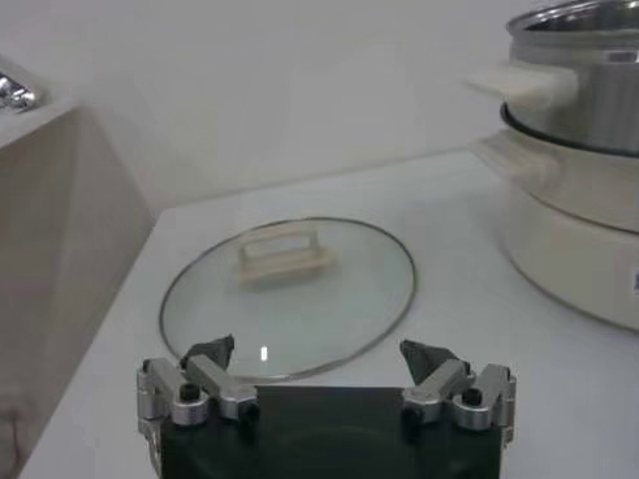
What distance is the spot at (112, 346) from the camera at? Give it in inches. about 16.9 inches
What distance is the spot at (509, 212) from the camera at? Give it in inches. about 17.1 inches
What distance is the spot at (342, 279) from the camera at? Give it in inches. about 18.3 inches
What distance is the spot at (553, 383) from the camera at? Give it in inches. about 12.5 inches
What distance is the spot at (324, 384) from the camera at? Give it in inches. about 13.8 inches
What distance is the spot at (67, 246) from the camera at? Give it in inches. about 29.6 inches
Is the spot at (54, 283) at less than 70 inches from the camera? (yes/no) yes
